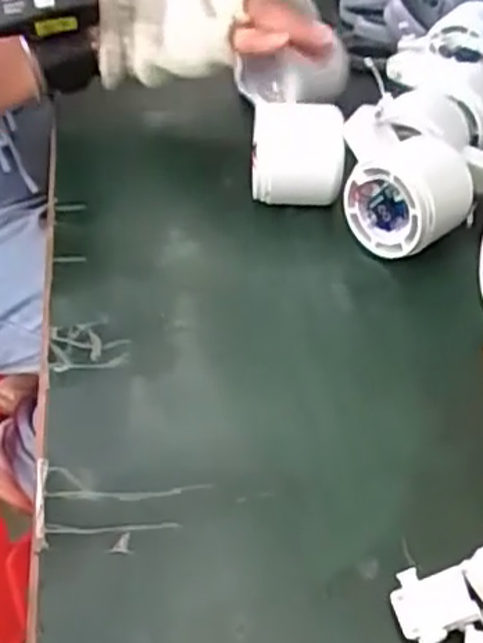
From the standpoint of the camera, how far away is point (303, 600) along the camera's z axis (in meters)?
0.316

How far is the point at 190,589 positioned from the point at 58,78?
37.6 cm

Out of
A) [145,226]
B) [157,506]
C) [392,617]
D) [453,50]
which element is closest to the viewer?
[392,617]

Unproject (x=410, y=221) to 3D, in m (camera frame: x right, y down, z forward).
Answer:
(0.093, -0.055, 0.465)

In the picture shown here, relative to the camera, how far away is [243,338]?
0.442m

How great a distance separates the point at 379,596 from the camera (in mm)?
310

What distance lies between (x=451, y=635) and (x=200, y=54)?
1.295 feet

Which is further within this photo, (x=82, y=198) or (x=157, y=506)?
(x=82, y=198)

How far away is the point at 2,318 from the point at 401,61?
38.7 cm

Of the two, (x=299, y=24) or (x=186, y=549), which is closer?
(x=186, y=549)

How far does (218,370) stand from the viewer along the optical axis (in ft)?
1.388

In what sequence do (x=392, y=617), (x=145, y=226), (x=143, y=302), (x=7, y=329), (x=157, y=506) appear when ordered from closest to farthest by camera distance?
(x=392, y=617) → (x=157, y=506) → (x=143, y=302) → (x=145, y=226) → (x=7, y=329)

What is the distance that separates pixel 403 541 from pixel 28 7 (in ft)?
1.215

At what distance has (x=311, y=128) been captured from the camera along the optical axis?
1.667 ft

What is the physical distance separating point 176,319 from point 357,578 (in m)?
0.170

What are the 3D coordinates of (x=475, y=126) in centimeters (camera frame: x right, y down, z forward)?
(14.9, -12.3, 53.9)

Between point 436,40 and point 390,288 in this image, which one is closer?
point 390,288

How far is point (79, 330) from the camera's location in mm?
428

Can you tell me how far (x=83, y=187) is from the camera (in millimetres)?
518

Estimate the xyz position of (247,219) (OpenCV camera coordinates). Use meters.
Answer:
(0.004, -0.062, 0.520)

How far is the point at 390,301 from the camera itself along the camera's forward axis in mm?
463

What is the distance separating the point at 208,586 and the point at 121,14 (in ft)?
1.205

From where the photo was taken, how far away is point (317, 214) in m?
0.525
